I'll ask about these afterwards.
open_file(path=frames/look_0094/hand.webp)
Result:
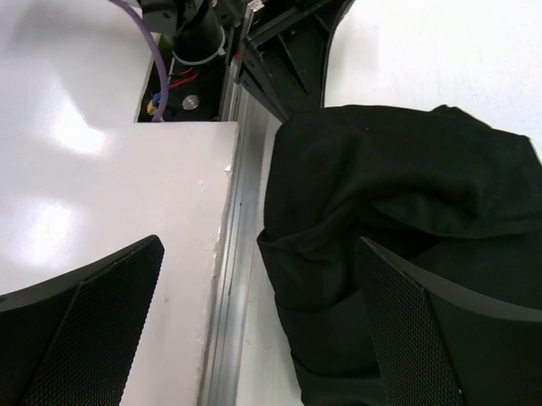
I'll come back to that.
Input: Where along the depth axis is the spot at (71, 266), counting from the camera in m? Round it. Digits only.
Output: 0.35
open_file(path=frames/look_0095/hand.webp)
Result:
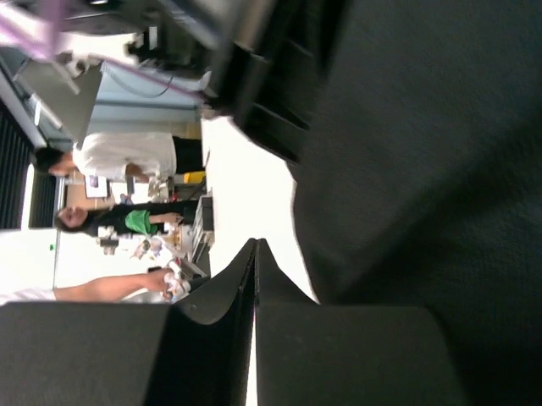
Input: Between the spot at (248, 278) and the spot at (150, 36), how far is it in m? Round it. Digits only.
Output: 0.36
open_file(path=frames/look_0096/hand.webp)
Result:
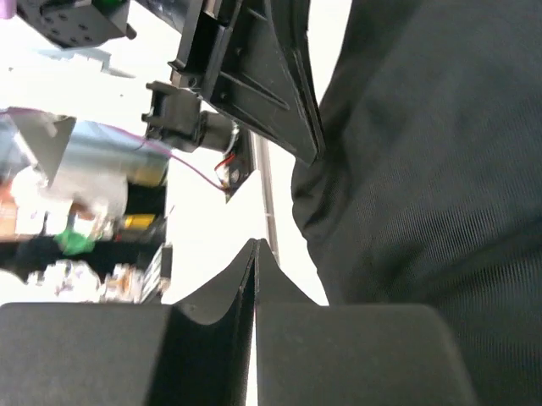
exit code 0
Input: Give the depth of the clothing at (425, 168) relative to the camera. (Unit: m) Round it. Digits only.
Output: 0.18
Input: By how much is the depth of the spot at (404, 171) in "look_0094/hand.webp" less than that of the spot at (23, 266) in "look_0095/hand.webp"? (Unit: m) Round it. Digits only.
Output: 3.09
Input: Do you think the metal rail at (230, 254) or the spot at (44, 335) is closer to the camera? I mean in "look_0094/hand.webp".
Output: spot at (44, 335)
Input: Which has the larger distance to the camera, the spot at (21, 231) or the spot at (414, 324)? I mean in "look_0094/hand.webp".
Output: spot at (21, 231)
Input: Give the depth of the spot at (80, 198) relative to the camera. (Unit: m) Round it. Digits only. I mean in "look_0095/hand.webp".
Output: 3.42
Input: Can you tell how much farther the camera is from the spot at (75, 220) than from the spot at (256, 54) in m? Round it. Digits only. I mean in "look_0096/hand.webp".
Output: 2.33
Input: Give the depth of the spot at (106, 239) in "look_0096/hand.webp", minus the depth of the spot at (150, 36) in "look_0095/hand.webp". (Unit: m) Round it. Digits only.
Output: 2.30
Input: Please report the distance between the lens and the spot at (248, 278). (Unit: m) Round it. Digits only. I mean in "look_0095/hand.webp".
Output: 0.10
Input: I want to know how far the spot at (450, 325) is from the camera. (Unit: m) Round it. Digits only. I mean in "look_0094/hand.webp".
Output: 0.07
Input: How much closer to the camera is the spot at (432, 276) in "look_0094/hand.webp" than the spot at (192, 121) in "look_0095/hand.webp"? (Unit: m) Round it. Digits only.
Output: 4.18
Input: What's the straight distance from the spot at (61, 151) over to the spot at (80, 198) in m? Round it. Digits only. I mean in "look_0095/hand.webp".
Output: 0.85
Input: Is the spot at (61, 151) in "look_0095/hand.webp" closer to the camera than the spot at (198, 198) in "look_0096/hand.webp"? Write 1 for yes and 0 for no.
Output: 0
